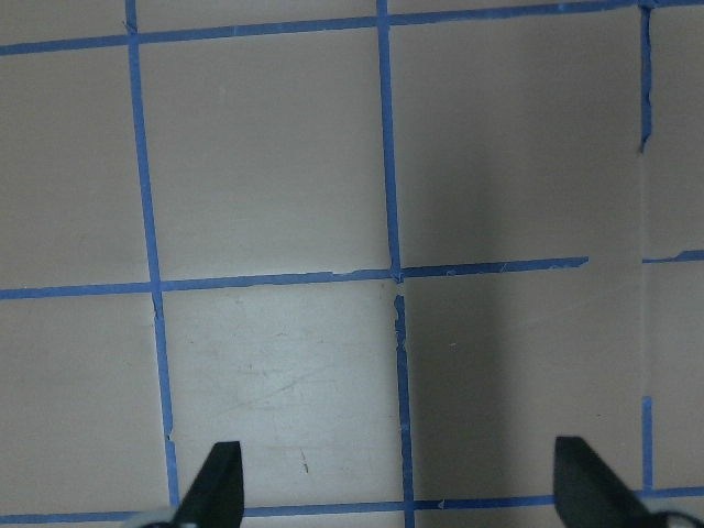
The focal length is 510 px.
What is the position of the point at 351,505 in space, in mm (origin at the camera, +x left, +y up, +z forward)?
(4, -246, 524)

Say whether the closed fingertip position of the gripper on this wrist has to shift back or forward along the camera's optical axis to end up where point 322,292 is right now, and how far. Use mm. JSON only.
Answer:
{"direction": "forward", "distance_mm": 346}

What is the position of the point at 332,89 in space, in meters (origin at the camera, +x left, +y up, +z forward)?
(0.021, 0.169, 0.489)

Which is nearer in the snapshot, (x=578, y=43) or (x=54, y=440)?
(x=578, y=43)

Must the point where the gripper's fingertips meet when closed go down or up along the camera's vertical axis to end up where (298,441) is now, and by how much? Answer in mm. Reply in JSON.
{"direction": "down", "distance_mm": 122}

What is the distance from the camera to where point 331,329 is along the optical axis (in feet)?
1.671

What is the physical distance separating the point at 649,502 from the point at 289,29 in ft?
1.933

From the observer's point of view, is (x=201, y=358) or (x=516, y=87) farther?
(x=201, y=358)

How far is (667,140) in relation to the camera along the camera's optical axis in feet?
1.590

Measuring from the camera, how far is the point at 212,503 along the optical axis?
0.388ft

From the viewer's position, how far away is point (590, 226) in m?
0.494

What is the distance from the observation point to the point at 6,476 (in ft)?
1.747

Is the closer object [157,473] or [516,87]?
[516,87]

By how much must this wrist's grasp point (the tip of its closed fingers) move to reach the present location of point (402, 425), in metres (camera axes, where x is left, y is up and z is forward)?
(-0.035, -0.103, 0.355)

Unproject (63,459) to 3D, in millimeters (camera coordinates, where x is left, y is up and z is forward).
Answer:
(303, -201, 529)

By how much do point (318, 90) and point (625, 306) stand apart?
36.5 cm

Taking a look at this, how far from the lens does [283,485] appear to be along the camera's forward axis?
525 millimetres

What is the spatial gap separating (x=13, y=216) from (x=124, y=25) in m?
0.218

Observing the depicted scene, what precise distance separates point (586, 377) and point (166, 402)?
16.67 inches

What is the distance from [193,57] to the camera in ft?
1.606

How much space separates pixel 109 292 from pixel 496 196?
0.395 m

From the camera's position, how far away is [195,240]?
0.505 metres

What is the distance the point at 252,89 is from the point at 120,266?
21.9 cm

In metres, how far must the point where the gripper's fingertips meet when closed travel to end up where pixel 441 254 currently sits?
0.354

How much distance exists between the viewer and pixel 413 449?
1.698 feet
